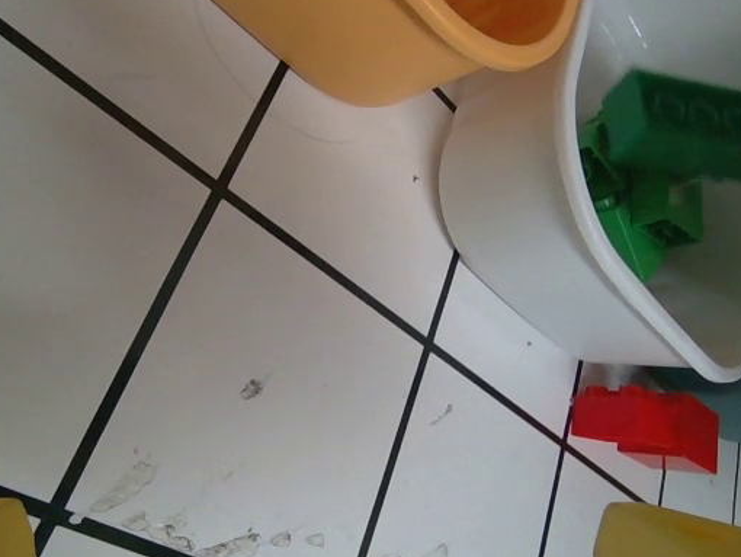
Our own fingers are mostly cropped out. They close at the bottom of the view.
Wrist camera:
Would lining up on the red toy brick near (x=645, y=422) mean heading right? yes
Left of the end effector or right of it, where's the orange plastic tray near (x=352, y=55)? right
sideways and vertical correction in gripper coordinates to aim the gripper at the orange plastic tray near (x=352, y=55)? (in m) 0.012 metres to the right, 0.067 metres up
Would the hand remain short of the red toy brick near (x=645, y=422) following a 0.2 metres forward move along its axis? no
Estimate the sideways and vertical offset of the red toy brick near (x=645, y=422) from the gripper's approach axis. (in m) 0.148 metres to the right, 0.080 metres down
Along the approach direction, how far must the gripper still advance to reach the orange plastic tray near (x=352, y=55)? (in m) 0.119 metres
